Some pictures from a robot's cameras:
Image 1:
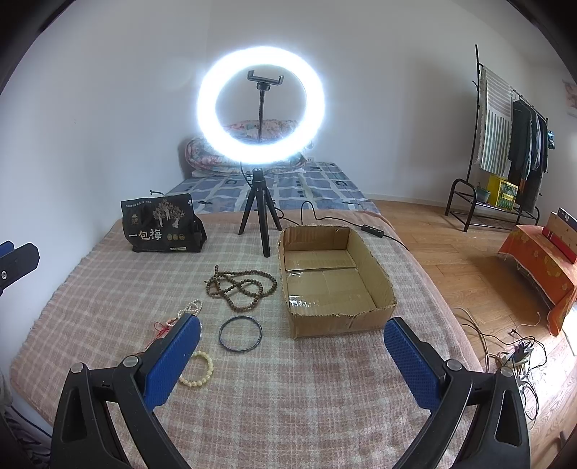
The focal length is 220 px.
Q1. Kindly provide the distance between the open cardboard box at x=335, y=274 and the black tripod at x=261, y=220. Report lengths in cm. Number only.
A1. 21.2

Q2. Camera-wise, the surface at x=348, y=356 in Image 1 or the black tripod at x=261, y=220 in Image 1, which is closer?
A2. surface at x=348, y=356 in Image 1

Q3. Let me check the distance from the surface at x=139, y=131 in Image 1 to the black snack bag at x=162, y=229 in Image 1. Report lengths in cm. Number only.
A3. 60.6

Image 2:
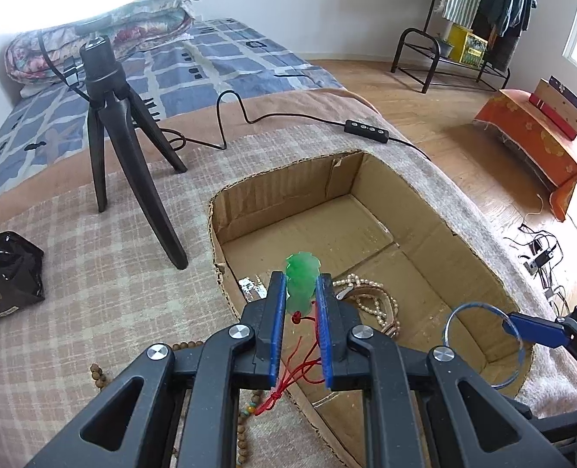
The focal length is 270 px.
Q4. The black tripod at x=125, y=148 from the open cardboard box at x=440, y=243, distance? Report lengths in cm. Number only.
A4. 27.1

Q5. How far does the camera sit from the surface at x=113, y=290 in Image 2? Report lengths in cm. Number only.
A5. 20.5

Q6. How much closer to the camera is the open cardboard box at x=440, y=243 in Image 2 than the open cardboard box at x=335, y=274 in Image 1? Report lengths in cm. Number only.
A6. 24.4

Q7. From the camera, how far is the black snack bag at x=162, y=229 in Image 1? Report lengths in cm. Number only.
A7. 50.2

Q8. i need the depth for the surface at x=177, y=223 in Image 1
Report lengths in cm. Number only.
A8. 49.3

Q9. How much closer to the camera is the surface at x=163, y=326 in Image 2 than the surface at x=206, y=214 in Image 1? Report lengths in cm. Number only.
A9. 52.6

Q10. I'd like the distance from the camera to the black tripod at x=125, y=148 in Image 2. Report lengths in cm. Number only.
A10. 16.5

